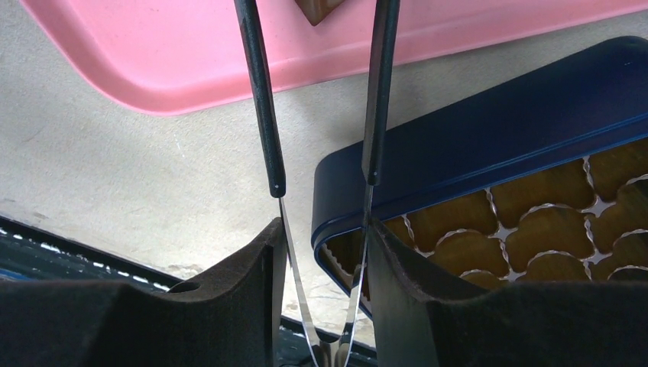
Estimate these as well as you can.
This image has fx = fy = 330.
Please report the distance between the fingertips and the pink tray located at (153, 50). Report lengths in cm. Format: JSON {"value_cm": 11}
